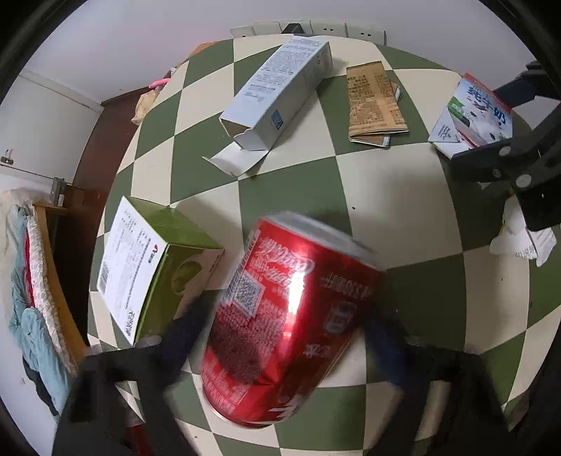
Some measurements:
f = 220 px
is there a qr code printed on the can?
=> yes, there's a qr code on its side.
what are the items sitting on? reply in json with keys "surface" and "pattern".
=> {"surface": "table", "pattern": "green and cream checks"}
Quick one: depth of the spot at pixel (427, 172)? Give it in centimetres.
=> 11cm.
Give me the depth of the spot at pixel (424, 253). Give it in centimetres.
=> It's roughly 10cm from the lens.
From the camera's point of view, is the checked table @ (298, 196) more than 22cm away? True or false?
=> false
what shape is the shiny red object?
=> a cylinder
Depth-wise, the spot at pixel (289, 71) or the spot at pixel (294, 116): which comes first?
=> The spot at pixel (289, 71) is nearer the lens.
